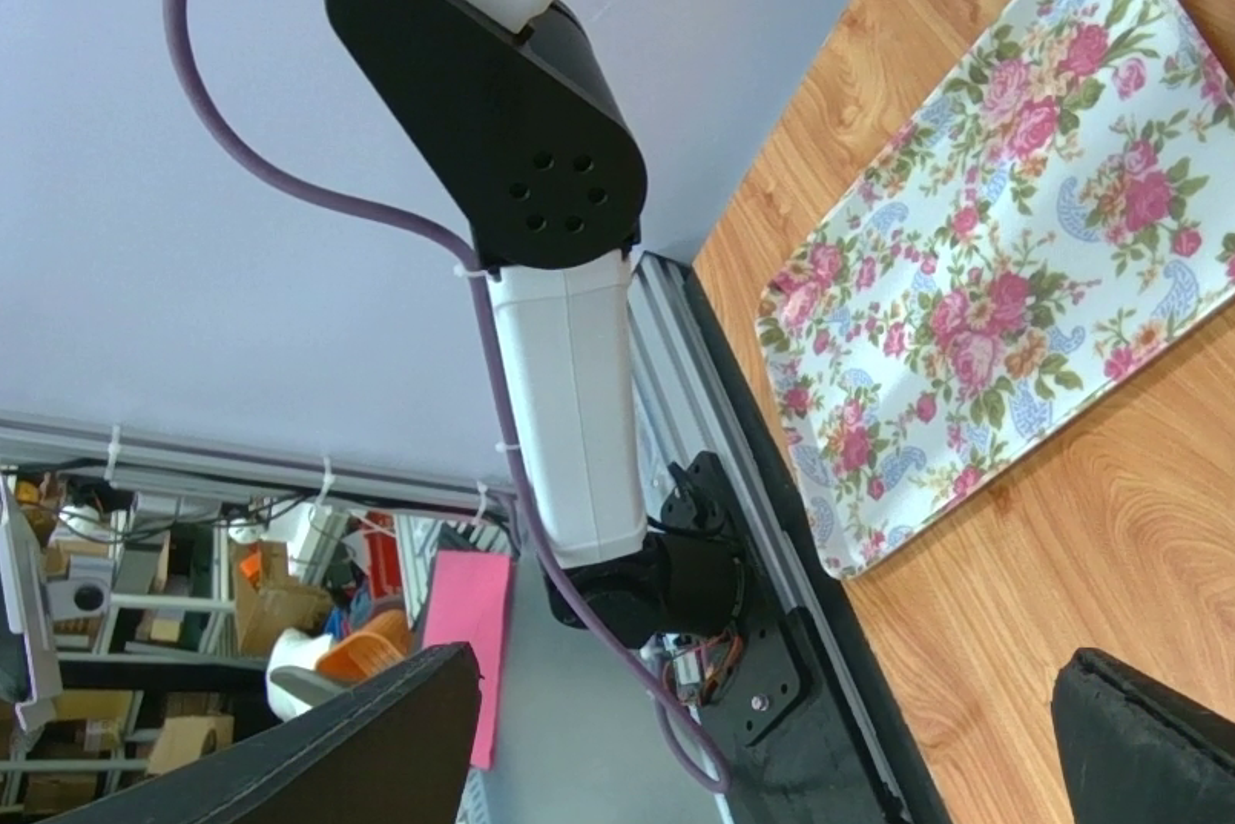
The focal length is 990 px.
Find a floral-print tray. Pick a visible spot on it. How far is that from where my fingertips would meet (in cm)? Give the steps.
Where the fingertips would meet: at (759, 660), depth: about 14.9 cm
Floral-print tray: at (1073, 209), depth: about 46.6 cm
Forward = object depth - fingertip depth = 46.6 - 14.9 = 31.7 cm
Right of the fingertips: about 14.7 cm
Down from the fingertips: about -17.6 cm
Total distance = sqrt(forward^2 + right^2 + down^2) = sqrt(31.7^2 + 14.7^2 + (-17.6)^2) = 39.1 cm
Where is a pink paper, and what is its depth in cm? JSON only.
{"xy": [473, 574], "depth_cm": 100.5}
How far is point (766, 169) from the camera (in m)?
0.684
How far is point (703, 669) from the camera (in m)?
0.658
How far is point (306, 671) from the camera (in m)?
1.751
